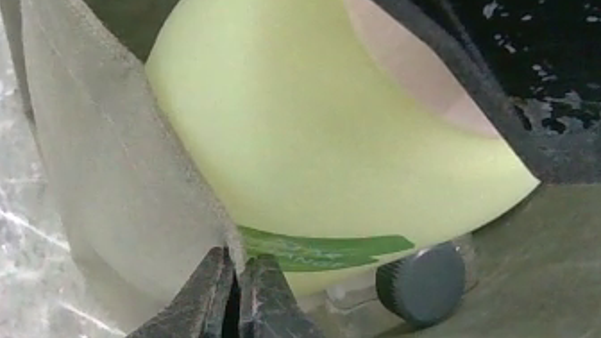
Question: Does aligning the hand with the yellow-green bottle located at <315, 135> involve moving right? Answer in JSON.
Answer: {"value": true}

